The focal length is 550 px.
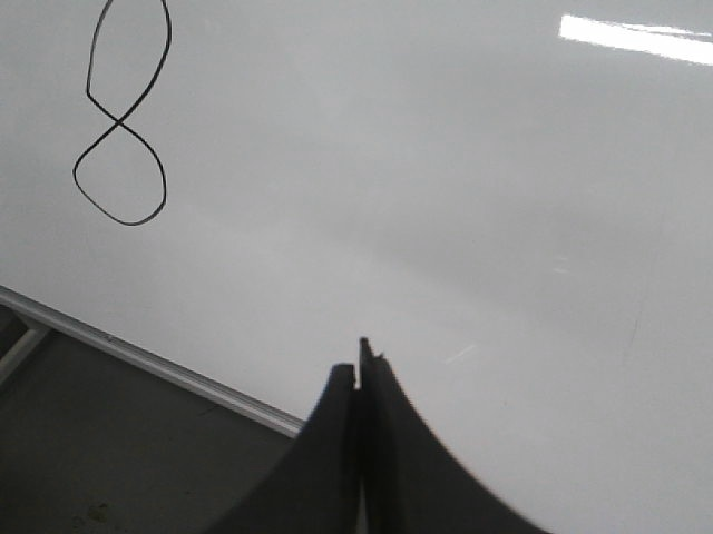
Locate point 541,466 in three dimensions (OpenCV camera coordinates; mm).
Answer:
(116, 131, 339)

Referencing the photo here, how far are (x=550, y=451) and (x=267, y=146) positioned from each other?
10.01 inches

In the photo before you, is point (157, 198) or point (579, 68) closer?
point (579, 68)

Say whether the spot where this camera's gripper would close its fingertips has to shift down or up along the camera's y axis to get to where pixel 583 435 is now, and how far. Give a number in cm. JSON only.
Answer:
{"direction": "down", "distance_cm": 7.3}

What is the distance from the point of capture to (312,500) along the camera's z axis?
2.65 inches

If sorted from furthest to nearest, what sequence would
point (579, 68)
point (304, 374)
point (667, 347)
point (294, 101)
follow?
1. point (304, 374)
2. point (294, 101)
3. point (667, 347)
4. point (579, 68)

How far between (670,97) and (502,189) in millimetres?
85

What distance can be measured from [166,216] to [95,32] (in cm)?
12.9

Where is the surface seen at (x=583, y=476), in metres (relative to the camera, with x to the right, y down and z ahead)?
(0.138, 0.133, 0.330)

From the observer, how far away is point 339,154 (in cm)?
32.6

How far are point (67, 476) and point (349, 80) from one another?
94.1cm

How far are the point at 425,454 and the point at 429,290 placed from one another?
0.834ft

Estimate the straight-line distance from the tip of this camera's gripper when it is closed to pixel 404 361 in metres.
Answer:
0.241

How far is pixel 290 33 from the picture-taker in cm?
31.5

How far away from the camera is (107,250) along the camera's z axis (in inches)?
17.01

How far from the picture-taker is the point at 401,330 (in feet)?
1.138

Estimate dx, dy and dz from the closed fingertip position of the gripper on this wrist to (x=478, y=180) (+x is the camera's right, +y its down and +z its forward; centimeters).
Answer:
(6.5, -7.2, 18.1)

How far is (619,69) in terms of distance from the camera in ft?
0.841

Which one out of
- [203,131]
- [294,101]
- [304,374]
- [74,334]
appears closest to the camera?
[294,101]

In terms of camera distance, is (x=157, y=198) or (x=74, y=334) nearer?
(x=157, y=198)

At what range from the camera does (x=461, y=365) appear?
1.107 feet

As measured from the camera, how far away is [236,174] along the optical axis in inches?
14.19

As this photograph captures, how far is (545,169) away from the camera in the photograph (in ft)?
0.925

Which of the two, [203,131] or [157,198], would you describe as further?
[157,198]

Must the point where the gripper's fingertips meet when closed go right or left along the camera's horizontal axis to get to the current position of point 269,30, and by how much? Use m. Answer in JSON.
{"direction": "left", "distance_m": 0.052}

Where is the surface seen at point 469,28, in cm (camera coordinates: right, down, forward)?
(5.8, -11.3, 27.6)

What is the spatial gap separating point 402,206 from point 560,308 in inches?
4.10
